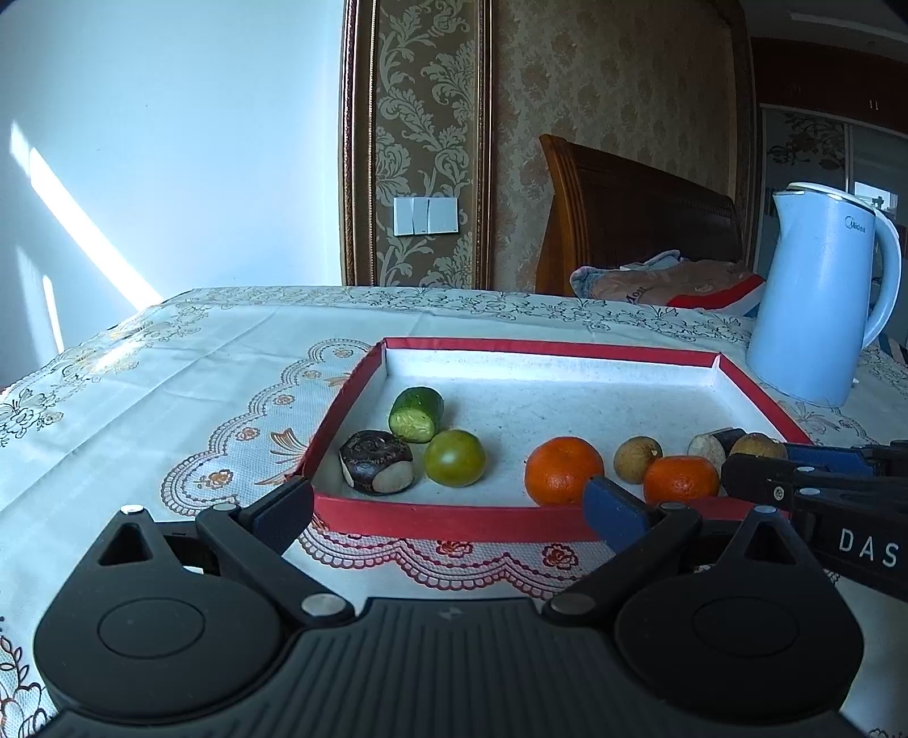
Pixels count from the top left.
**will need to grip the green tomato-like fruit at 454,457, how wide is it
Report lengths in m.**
Around 0.035 m.

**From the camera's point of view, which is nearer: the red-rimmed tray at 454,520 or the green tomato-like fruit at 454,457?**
The red-rimmed tray.

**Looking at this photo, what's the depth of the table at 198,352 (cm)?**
Around 41.3 cm.

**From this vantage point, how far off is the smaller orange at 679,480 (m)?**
Around 0.196 m.

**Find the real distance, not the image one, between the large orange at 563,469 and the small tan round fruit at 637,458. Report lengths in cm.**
Around 5.5 cm.

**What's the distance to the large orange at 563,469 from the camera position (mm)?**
Around 209 mm.

